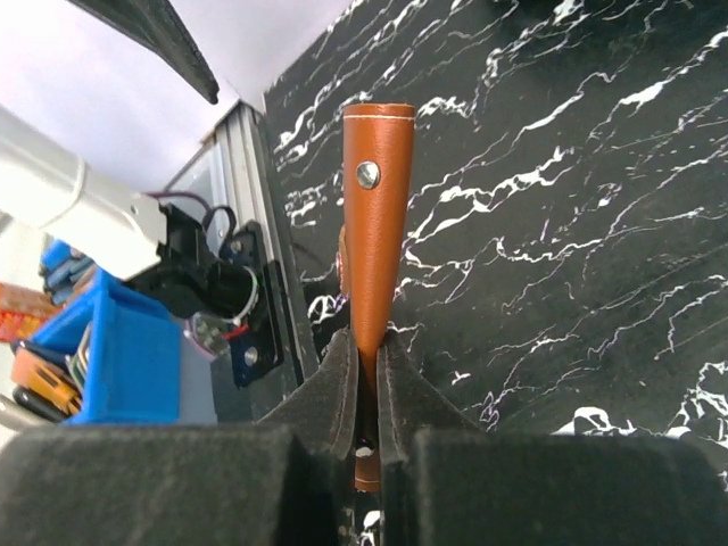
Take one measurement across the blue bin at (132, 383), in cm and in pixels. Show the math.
True span ≈ 18.3 cm
Edge pixels: (43, 346), (180, 346)
Span in the image = 180 - 43 = 137 px
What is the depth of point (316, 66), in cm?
63.4
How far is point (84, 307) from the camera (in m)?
0.576
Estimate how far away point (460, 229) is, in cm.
41.5
